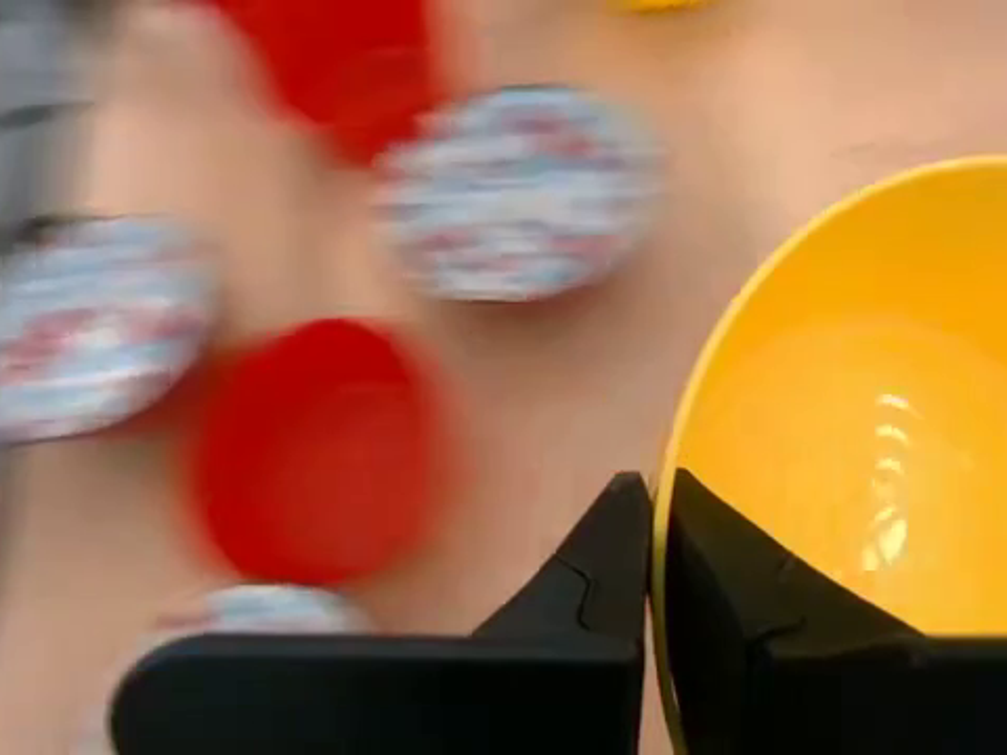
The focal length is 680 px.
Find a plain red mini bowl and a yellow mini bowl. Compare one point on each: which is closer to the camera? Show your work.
Plain red mini bowl: at (313, 454), depth: about 32.5 cm
Yellow mini bowl: at (961, 416), depth: about 14.0 cm
Depths: 14.0 < 32.5
Closer: yellow mini bowl
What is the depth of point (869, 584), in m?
0.13
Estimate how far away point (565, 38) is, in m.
0.41
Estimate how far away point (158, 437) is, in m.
0.35
